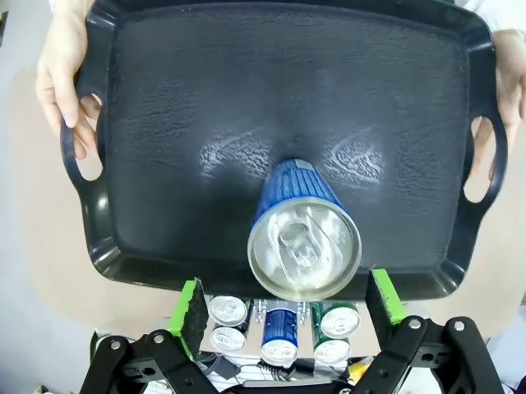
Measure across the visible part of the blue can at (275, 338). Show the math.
Actual size ≈ 4.6 cm
Edges: (263, 338), (297, 338)
Size in pixels = 297 - 263 = 34 px
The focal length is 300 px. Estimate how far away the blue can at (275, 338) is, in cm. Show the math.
Depth = focal length · actual size / size in pixels = 300 · 4.6 / 34 = 40.6 cm
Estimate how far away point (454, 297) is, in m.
0.492
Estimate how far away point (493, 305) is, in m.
0.495
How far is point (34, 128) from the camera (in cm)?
45.1
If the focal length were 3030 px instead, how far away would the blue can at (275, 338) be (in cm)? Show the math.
Depth = focal length · actual size / size in pixels = 3030 · 4.6 / 34 = 409.9 cm
